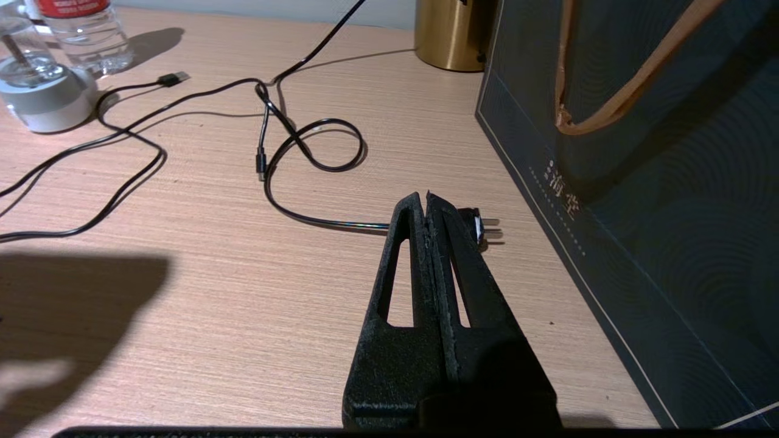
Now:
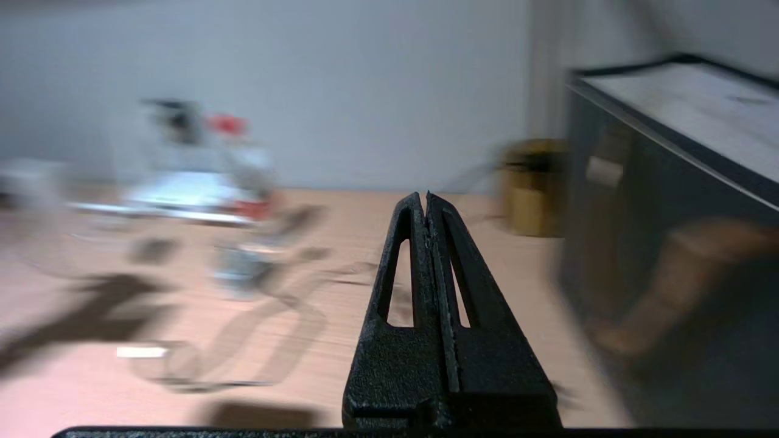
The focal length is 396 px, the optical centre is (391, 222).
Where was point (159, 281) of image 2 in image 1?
out of view
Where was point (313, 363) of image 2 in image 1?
[151, 205]
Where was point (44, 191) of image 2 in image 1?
out of view
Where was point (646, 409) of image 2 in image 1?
[579, 228]
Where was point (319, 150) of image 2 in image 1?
out of view
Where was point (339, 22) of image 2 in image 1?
out of view
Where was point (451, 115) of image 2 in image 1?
out of view
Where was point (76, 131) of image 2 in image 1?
out of view
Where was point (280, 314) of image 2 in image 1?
[104, 148]
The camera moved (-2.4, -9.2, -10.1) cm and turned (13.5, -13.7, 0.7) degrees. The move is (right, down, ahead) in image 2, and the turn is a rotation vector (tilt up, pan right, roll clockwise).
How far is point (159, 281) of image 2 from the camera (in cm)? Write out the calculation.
In image 1: out of view, so can't triangulate
Depth by eye: about 59.4 cm
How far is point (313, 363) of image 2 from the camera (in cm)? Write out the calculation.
In image 1: (151, 205)
Lens distortion: small
Without the rotation = (151, 205) rotated by (-13.5, 13.7, -0.7) degrees = (264, 299)
Parallax in y = 299 - 363 = -64 px
Pixels from centre = 299 - 222 = 77 px
Depth = (focal length * move down - pixels from centre * move ahead) / parallax = (396 * (-9.2) - 77 * (-10.1)) / (-64) = (-3643.2 - (-777.7)) / (-64) = -2865.5 / (-64) = 44.8 cm
